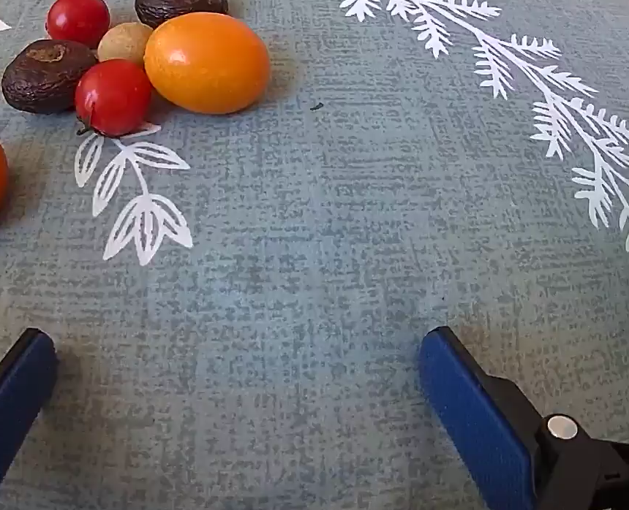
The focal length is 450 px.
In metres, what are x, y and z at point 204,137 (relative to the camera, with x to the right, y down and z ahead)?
(-0.037, -0.040, 0.147)

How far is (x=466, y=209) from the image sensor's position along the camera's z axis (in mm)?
141

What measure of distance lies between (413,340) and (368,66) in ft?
0.375

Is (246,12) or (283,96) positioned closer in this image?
(283,96)

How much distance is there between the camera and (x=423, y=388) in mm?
110

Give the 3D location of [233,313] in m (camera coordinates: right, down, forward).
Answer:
(-0.021, 0.016, 0.117)

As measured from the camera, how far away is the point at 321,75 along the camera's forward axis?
0.551 feet

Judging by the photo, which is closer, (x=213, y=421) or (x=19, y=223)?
(x=213, y=421)

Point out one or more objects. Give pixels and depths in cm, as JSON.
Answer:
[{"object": "cloth", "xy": [310, 205], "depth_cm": 13.6}]

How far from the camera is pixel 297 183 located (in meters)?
0.140

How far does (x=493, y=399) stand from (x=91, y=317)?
0.334ft

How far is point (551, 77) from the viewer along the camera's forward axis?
0.611 feet

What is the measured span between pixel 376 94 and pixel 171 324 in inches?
4.46

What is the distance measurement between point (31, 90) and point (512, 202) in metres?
0.175

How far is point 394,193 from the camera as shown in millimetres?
141

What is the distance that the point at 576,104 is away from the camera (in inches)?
7.03

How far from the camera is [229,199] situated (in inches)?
5.35

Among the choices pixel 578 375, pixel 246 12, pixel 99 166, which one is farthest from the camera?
pixel 246 12
